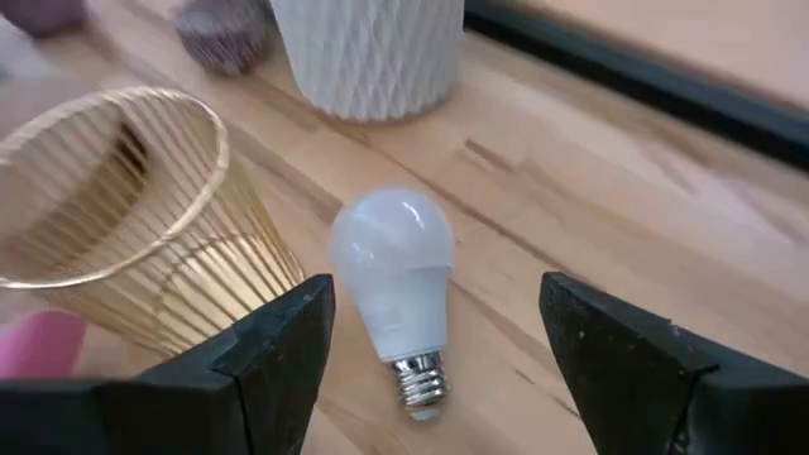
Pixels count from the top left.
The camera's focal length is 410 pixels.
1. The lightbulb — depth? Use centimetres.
16.9cm.
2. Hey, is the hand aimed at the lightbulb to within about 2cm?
Nope.
